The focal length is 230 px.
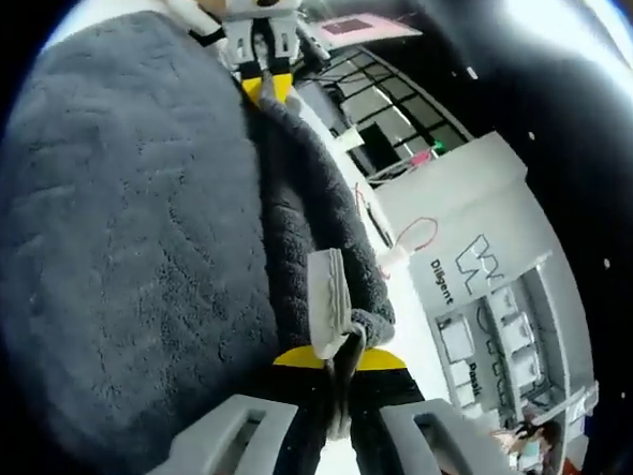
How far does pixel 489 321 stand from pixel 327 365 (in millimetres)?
2634

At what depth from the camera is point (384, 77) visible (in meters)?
3.961

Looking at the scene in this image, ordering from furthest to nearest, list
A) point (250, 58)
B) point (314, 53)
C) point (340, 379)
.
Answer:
point (314, 53) → point (250, 58) → point (340, 379)

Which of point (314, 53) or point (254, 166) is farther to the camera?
point (314, 53)

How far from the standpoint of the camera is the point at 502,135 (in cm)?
198.7

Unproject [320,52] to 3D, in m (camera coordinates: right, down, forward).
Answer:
(-0.002, -0.406, 0.373)

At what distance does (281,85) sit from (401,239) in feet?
8.349

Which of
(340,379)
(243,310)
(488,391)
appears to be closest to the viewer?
(340,379)

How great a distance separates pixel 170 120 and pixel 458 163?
9.640 feet

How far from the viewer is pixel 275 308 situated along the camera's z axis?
0.370 feet

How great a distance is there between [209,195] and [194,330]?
6.9 centimetres

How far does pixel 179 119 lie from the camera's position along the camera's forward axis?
103mm

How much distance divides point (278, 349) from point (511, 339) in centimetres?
211.6

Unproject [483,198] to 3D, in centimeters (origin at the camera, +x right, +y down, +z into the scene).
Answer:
(191.1, -45.9, 207.6)

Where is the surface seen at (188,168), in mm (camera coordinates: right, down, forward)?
(-67, -35, 100)

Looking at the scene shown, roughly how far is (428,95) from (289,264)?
4700mm

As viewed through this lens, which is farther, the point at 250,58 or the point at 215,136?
the point at 250,58

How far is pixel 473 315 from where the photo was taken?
6.211 feet

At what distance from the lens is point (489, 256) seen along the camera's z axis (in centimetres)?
198.7

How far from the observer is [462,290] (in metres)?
2.065

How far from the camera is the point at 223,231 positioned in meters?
0.108

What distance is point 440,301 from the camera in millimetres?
2165

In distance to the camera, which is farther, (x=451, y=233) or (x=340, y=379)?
(x=451, y=233)
